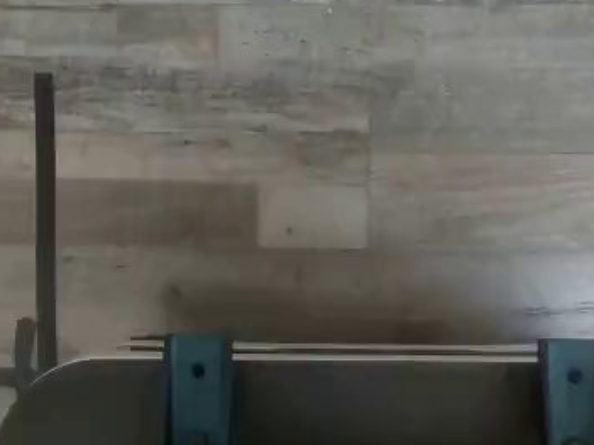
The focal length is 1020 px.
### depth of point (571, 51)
982 mm.

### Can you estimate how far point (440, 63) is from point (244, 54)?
191 mm.

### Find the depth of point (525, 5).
983 mm.

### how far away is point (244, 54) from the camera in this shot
992 mm.

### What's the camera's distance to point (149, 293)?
997 mm.

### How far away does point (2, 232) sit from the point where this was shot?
1001 mm.

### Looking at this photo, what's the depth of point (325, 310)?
991 mm.

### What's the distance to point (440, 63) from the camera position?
985 mm.

